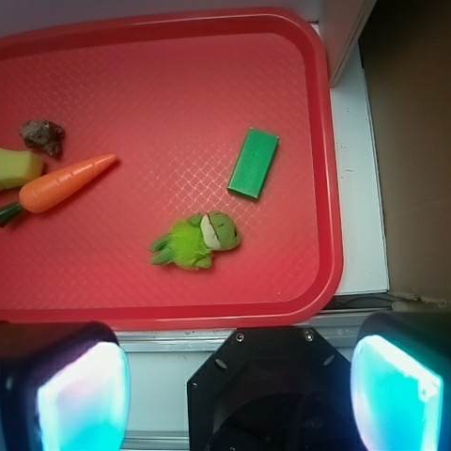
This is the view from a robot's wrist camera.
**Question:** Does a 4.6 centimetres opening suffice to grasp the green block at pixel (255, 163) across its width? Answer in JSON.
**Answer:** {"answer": true}

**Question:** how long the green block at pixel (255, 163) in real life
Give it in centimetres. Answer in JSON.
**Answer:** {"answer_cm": 6.3}

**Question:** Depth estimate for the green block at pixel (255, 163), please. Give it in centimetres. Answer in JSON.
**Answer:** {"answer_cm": 28.6}

